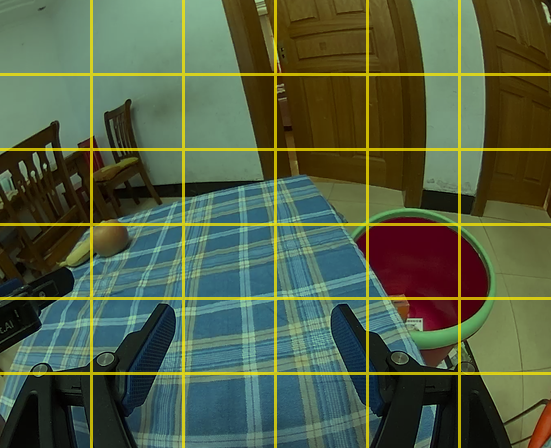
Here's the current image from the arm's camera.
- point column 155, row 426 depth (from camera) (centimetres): 15.1
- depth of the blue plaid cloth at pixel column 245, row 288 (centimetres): 29.0
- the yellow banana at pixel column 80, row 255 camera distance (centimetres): 37.9
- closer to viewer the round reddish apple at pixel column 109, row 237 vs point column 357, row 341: point column 357, row 341
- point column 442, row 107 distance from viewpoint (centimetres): 95.9
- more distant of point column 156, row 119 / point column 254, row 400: point column 156, row 119
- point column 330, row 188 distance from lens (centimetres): 166.5
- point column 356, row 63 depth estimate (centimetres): 122.0
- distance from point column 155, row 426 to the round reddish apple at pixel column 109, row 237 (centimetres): 32.7
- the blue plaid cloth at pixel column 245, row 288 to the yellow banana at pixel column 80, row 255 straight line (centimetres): 35.5
